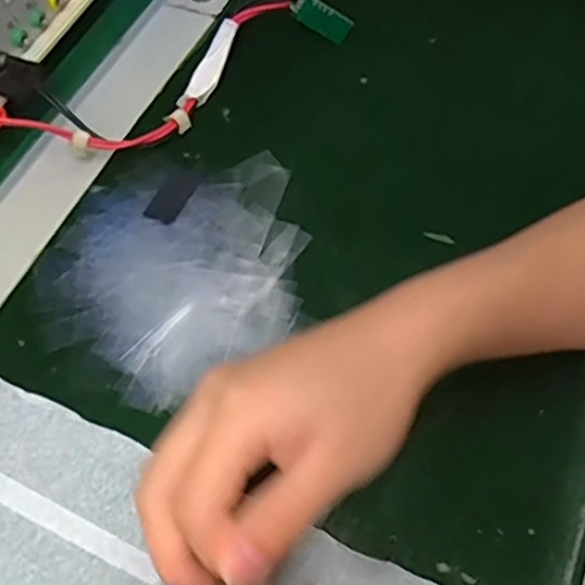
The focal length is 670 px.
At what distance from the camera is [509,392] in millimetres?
310

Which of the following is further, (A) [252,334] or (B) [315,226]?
(B) [315,226]

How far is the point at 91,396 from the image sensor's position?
12.44 inches

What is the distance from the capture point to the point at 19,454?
0.304 m

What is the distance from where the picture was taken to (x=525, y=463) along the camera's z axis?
11.53 inches

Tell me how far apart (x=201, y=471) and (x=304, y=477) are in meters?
0.034

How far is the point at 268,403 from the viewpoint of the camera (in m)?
0.219

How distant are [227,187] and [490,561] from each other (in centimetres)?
22.8

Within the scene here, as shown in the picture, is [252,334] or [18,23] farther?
[18,23]

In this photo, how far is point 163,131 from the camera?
384 millimetres

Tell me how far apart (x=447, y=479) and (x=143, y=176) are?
0.755ft

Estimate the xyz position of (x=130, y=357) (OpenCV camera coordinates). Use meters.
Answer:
(-0.079, 0.032, 0.324)

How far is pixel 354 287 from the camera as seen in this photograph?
0.336 m

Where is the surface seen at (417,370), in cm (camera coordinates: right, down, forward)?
(4.5, 2.8, 24.1)

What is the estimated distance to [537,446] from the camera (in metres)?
0.296

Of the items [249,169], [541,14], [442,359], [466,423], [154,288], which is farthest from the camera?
[541,14]

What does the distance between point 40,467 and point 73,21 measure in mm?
280

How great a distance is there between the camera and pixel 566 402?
305 mm

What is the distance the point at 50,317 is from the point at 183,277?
0.071m

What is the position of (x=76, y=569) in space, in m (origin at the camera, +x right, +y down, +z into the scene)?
(-0.091, 0.117, 0.278)

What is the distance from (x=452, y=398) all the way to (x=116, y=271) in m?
0.180

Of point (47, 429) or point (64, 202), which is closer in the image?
point (47, 429)

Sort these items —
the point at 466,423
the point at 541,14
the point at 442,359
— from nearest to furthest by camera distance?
the point at 442,359 → the point at 466,423 → the point at 541,14
